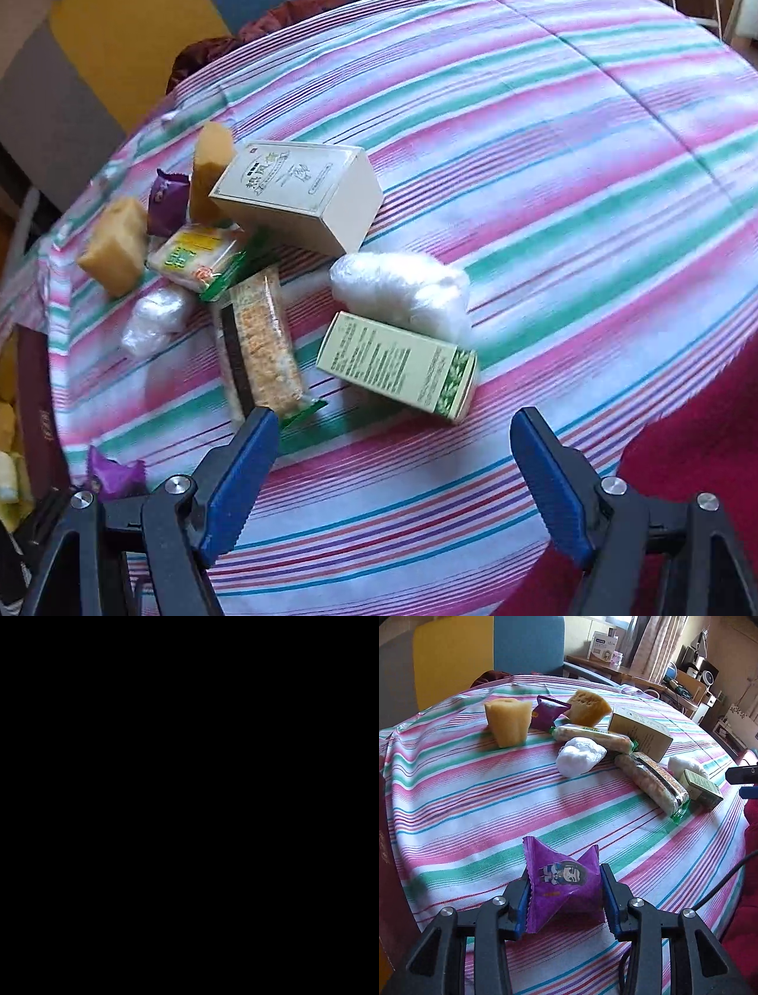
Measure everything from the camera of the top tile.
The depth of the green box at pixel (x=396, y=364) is 16 centimetres.
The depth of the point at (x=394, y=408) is 18 centimetres.
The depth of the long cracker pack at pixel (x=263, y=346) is 19 centimetres.
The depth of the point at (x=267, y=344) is 19 centimetres.
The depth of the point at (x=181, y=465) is 20 centimetres.
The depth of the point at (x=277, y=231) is 22 centimetres.
